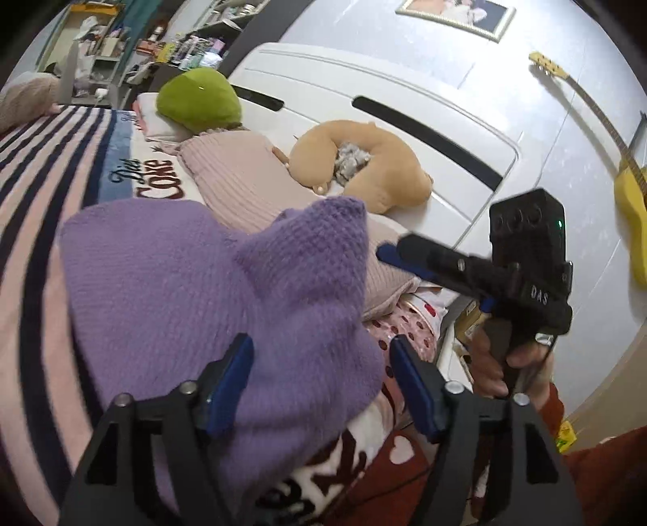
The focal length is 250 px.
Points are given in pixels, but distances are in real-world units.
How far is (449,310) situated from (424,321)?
21.5 centimetres

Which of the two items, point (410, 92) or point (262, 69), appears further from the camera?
point (262, 69)

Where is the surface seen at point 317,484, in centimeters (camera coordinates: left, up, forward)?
(0.4, -18.2, 15.5)

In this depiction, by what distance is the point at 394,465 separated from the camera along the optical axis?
0.23 metres

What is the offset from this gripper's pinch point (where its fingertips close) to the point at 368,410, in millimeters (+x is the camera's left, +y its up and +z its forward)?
(-54, -121, 117)

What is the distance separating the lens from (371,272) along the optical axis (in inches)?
14.11

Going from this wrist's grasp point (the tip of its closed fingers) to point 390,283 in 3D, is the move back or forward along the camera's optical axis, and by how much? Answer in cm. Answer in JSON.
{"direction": "forward", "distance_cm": 25.6}

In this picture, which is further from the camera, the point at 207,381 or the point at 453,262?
the point at 453,262

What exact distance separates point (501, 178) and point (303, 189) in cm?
54.0

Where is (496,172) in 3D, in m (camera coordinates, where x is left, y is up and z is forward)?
(-0.474, 0.274, 0.508)

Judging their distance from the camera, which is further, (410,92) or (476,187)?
(410,92)

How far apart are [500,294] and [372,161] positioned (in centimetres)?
56.4

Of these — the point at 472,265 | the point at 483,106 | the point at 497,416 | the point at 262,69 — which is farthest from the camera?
the point at 262,69

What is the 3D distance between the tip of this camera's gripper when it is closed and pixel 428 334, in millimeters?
397

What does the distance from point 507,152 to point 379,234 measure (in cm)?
48.7

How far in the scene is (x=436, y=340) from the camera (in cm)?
47.7

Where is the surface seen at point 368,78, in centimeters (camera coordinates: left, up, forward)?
(-16.6, 69.0, 66.7)

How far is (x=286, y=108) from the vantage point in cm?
82.9

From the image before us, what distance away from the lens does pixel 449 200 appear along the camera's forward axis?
579 millimetres

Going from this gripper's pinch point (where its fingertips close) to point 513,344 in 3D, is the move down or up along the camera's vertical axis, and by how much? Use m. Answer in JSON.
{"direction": "down", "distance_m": 0.022}

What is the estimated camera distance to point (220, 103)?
0.59 meters

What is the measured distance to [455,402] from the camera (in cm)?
6.8

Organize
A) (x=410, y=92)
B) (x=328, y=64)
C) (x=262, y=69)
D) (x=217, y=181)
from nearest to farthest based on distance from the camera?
(x=217, y=181) < (x=410, y=92) < (x=328, y=64) < (x=262, y=69)

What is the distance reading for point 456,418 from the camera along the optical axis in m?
0.06

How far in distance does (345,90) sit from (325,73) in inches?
6.00

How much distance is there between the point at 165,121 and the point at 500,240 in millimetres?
935

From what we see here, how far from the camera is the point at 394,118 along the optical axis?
637 mm
